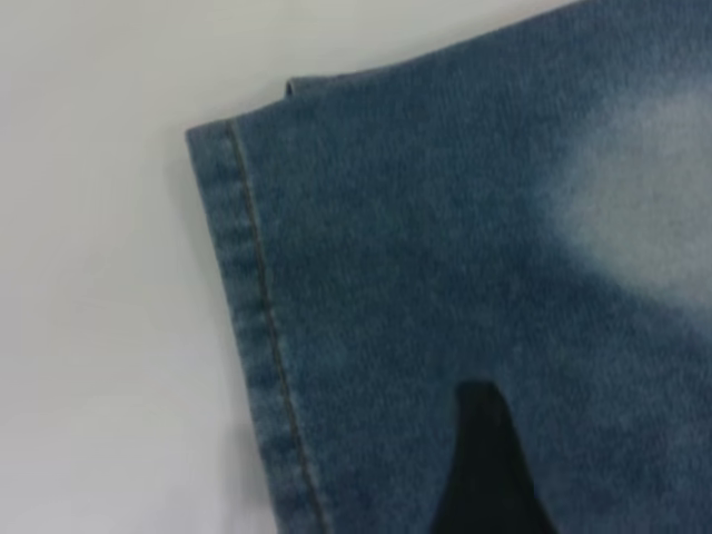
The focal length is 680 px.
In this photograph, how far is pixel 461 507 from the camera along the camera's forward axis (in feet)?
0.28

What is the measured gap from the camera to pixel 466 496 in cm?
8.8

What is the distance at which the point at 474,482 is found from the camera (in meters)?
0.09

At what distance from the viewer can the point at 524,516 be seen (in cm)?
8.4

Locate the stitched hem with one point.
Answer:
[261, 334]

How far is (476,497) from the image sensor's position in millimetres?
88
